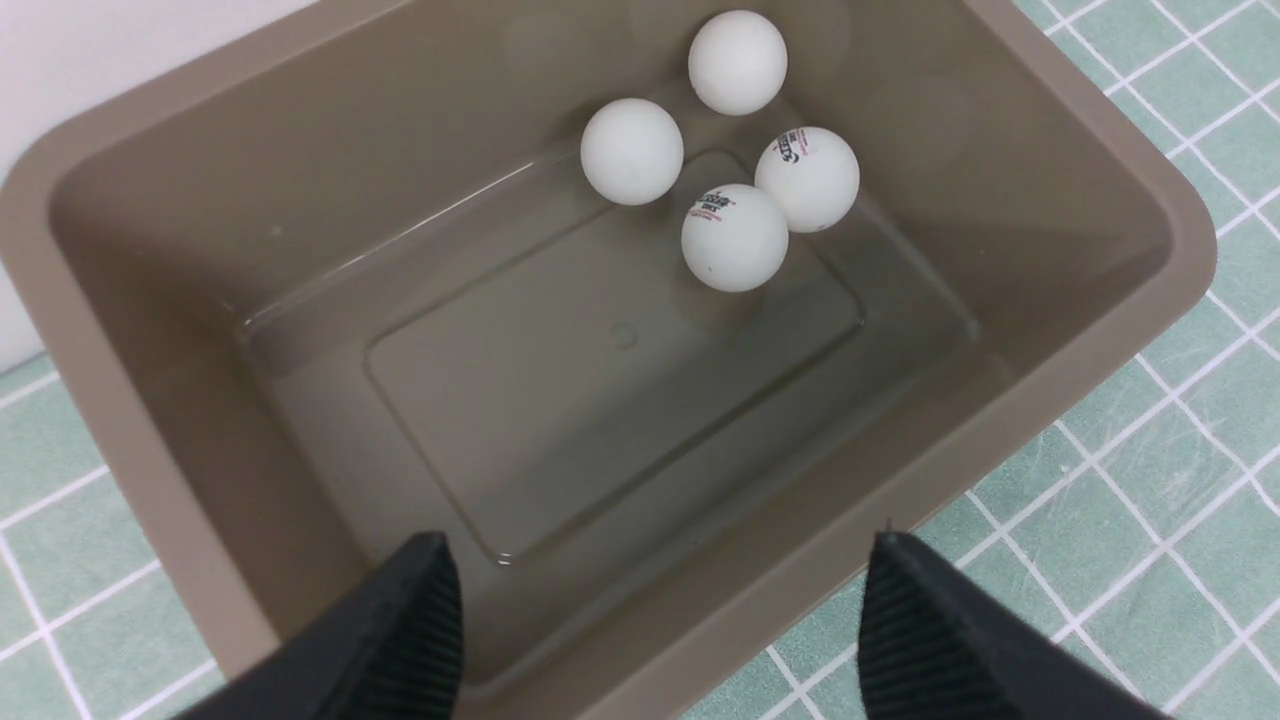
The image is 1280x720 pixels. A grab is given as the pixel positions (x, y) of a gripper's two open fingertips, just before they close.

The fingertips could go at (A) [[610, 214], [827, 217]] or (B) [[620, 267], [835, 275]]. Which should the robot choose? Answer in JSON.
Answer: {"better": "B", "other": "blocked"}

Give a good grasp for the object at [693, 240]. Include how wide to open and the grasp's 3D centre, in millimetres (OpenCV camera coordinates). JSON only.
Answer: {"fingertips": [[653, 231], [803, 285]], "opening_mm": 62, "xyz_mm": [32, -44, 349]}

